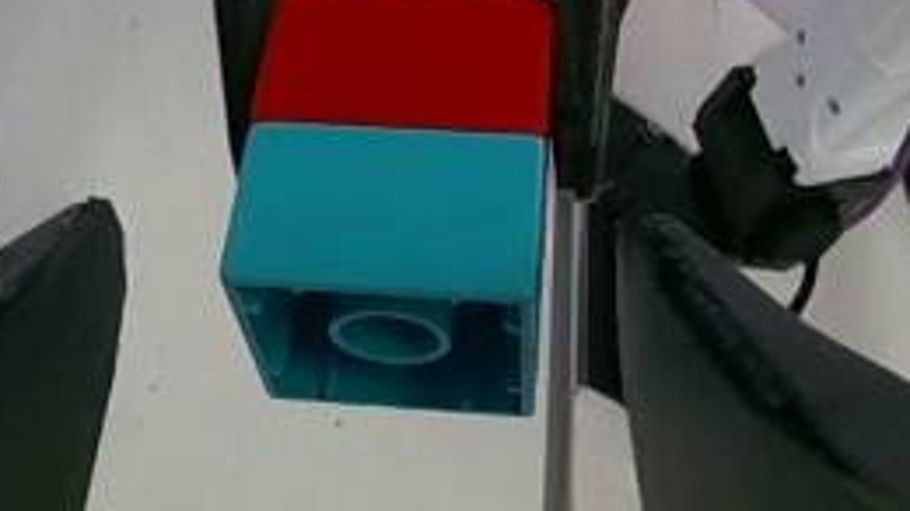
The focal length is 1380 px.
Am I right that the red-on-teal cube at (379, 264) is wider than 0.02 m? yes
